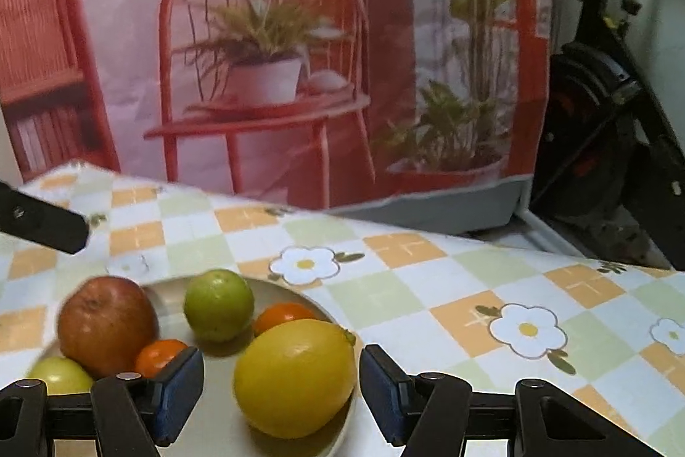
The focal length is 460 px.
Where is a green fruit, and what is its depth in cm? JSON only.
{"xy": [219, 304], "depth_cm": 27.4}
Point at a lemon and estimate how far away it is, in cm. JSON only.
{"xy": [295, 377], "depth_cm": 20.2}
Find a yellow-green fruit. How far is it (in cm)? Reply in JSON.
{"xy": [60, 375], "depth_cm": 21.8}
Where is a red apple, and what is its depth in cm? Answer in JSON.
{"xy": [106, 325], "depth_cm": 24.6}
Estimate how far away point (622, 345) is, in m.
0.245
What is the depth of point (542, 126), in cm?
103.9
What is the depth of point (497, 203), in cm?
115.7
